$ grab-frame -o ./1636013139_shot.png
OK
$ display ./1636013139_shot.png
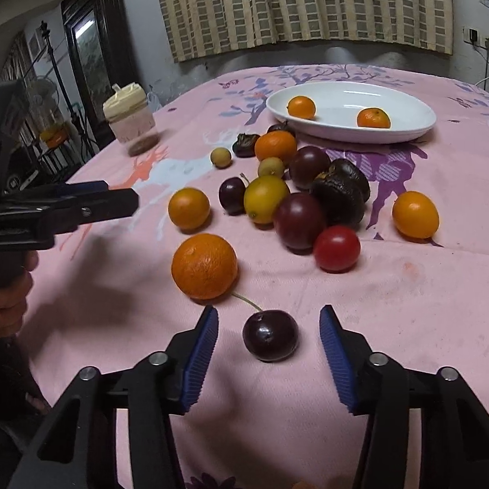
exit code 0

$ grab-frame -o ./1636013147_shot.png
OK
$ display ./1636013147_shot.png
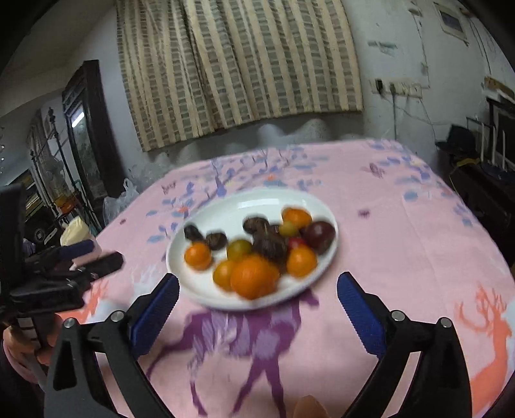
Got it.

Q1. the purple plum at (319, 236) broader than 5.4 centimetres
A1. Nope.

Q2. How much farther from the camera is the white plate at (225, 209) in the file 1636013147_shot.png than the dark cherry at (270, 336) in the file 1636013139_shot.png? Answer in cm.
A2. 26.2 centimetres.

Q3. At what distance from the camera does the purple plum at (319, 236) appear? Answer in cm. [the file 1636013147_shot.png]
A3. 22.2 centimetres.

